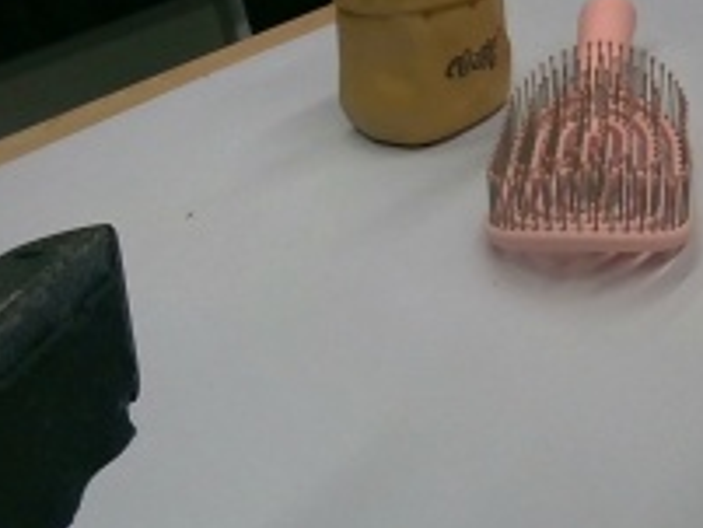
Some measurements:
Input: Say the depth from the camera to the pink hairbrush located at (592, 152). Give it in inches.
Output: 10.2 inches.
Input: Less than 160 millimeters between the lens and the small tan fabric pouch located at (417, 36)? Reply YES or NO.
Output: NO.
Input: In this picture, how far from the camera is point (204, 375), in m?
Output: 0.245 meters.
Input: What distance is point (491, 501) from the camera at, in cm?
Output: 18.3 centimeters.
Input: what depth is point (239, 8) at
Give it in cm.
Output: 189.6 centimeters.
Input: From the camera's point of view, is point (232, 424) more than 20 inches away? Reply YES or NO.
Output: NO.
